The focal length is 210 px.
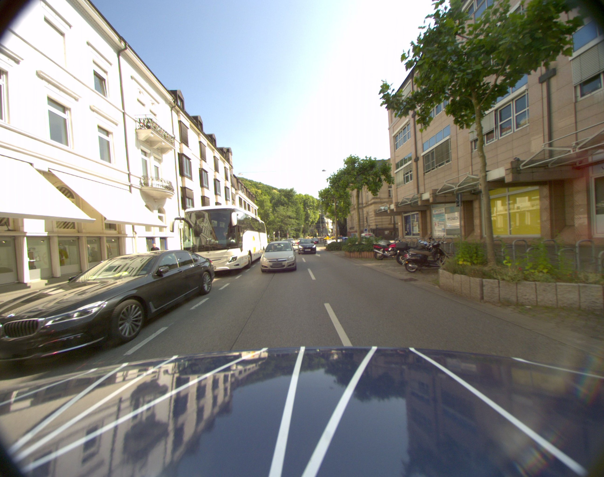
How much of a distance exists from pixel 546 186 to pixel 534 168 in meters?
3.61

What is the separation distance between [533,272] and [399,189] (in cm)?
2212

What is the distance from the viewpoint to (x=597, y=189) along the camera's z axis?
9097 mm

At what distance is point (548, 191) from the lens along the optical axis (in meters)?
10.7

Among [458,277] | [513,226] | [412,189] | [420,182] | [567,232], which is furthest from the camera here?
[412,189]

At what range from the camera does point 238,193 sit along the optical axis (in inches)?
1624

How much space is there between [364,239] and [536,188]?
373 inches

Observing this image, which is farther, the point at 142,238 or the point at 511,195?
the point at 142,238

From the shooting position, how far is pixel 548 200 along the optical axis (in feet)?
35.2

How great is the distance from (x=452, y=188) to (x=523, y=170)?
16.3 ft

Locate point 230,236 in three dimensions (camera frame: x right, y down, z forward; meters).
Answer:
(-3.64, -0.20, 10.64)

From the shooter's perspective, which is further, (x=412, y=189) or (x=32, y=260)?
(x=412, y=189)

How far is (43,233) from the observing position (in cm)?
904

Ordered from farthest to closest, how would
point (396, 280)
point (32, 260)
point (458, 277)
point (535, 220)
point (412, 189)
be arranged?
point (412, 189), point (535, 220), point (32, 260), point (396, 280), point (458, 277)

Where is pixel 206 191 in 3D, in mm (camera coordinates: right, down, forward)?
(-11582, -5957, 25357)

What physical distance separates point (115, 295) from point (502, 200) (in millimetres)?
19556

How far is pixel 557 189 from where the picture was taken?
10679 millimetres

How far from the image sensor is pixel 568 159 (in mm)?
9562

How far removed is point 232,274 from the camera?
11.3 m

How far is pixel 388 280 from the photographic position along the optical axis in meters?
7.97

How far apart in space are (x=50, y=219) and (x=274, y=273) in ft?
26.3

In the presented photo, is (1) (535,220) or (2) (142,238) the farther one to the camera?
(2) (142,238)

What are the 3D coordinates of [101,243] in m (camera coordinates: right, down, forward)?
(-11.15, 0.15, 11.75)
